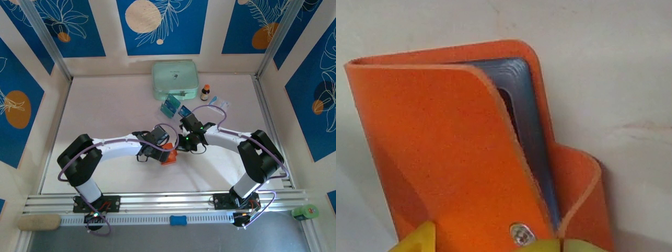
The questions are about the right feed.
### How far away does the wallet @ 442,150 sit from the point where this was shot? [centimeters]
12.4 cm

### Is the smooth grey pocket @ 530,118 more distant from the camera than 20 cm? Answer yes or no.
no

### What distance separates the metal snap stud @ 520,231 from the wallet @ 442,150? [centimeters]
3.1 cm

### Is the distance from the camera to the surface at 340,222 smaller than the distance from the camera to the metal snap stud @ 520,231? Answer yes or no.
no

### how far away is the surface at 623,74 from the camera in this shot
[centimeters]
10.0 cm

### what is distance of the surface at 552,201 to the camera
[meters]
0.122 m

